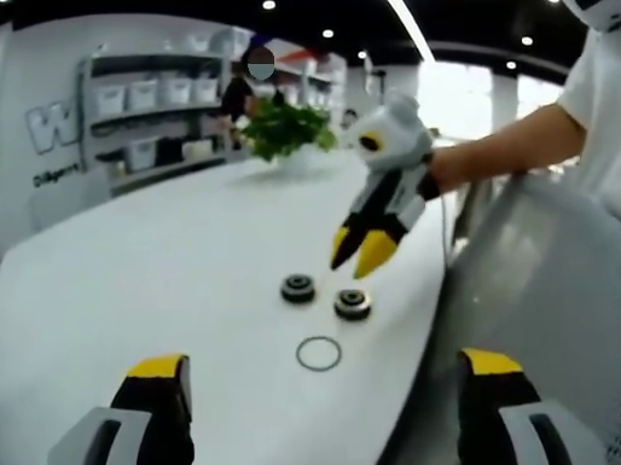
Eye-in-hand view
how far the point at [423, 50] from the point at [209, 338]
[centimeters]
They're about 515.2 cm apart.
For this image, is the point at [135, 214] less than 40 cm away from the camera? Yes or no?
No
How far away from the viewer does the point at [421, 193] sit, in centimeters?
It's about 23.4 cm away.
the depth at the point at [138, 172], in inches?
It's roughly 72.1 in from the lens.
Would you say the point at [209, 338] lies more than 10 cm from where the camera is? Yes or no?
Yes
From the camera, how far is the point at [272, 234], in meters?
It's about 0.490 m away.
